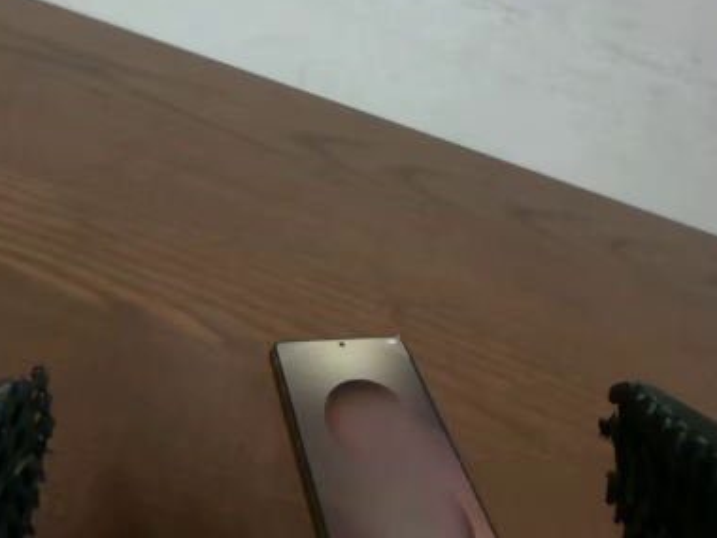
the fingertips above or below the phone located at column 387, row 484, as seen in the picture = above
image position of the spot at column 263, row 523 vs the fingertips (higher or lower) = lower
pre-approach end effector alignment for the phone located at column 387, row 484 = right 0.019 metres, down 0.156 metres
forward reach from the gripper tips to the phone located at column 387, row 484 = 0.114 metres
